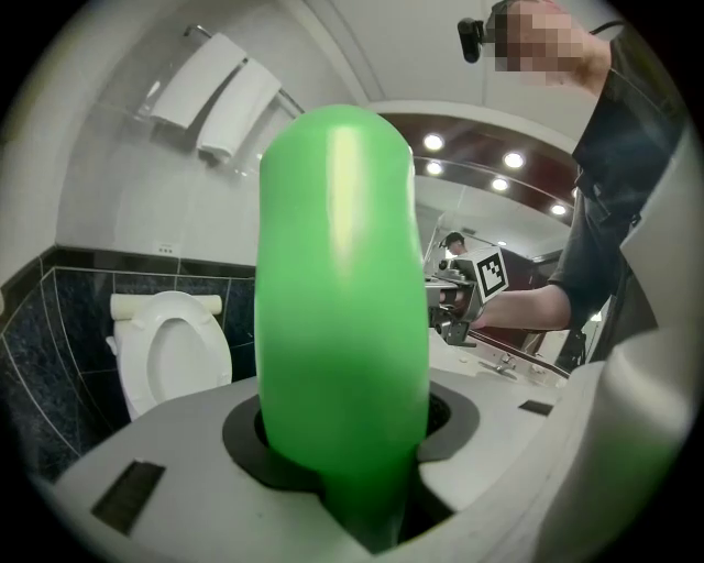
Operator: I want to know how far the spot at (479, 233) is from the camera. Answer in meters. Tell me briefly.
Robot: The depth of the spot at (479, 233) is 2.106 m.
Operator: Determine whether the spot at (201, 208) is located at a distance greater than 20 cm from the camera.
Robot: yep
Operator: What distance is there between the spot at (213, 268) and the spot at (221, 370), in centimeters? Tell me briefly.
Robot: From the spot at (213, 268) to the spot at (221, 370) it is 39.4 cm.
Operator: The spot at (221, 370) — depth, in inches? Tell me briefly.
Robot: In camera coordinates, the spot at (221, 370) has a depth of 16.8 in.
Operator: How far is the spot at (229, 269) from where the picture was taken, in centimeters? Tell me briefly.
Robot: The spot at (229, 269) is at a depth of 62.7 cm.
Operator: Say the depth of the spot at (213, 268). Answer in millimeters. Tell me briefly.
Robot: The spot at (213, 268) appears at a camera distance of 564 mm.
